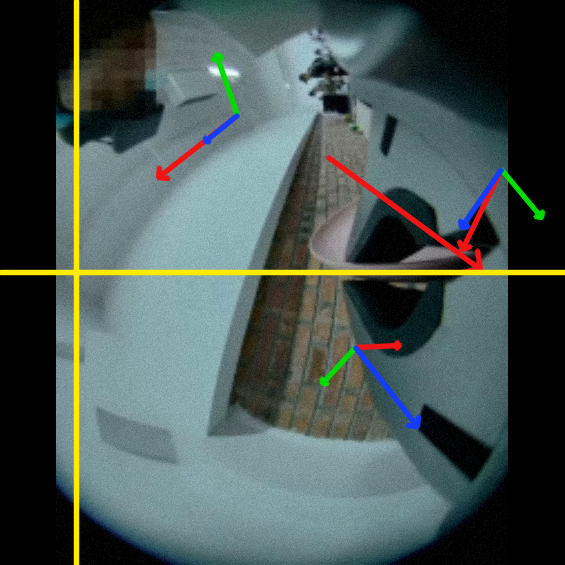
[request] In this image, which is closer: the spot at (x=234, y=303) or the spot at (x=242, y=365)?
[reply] spot at (x=234, y=303)
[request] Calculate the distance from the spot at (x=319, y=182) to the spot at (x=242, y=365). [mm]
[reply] 987
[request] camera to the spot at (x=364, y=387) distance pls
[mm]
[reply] 282
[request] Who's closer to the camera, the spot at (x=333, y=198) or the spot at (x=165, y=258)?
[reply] spot at (x=165, y=258)
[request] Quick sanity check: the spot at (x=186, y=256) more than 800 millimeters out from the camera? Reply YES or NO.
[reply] NO.
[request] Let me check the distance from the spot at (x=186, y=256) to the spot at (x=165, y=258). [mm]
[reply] 157
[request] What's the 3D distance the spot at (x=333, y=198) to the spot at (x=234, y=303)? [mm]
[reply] 673
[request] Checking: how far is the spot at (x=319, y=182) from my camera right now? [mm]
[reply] 682
